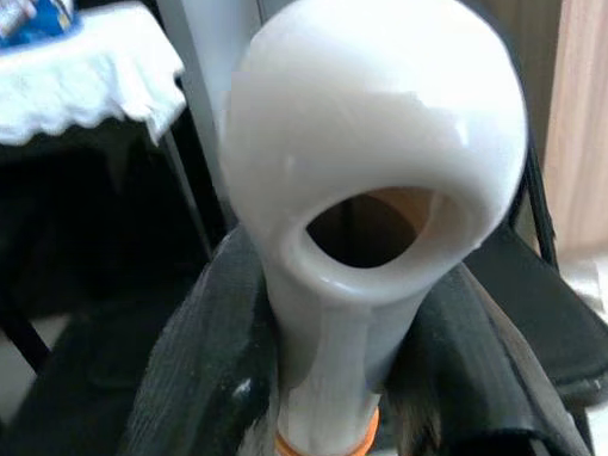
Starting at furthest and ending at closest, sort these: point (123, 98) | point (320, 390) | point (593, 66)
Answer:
point (593, 66), point (123, 98), point (320, 390)

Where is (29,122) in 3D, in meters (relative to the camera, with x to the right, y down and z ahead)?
(-0.430, -0.165, 0.729)

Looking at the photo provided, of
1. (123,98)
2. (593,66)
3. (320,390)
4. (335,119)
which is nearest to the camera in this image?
(335,119)

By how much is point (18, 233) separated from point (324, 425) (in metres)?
0.952

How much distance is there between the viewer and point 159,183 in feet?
2.978

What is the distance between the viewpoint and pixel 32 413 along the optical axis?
0.838 metres

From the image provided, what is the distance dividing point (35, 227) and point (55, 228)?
36 millimetres

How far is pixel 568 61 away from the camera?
2.909 feet

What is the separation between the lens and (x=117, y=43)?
0.686 meters

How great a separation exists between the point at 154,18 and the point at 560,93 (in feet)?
2.573

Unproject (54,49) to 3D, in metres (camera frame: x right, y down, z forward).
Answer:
(-0.376, -0.268, 0.697)

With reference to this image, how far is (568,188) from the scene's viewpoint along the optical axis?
3.403 feet

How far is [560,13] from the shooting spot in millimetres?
835

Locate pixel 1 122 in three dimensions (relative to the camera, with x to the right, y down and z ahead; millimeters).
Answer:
(-471, -164, 724)

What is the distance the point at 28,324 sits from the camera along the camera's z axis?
0.910 metres

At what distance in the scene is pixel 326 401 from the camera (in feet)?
0.266

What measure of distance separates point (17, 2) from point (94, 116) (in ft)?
0.666

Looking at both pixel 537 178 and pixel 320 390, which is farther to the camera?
pixel 537 178

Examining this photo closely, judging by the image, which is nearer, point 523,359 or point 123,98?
point 523,359

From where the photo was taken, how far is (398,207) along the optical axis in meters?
0.063

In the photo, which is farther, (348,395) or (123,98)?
(123,98)

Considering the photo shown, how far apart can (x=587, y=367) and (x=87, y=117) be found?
76.1cm

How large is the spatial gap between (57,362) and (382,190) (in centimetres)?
101.1
